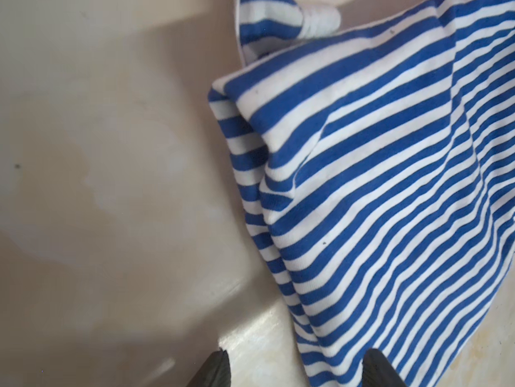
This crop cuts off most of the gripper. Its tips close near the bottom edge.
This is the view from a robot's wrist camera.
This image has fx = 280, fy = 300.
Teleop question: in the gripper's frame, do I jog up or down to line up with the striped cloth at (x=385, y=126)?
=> Up.
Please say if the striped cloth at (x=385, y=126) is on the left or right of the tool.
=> Right.
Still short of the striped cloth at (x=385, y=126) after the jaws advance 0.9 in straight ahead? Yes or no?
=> Yes.
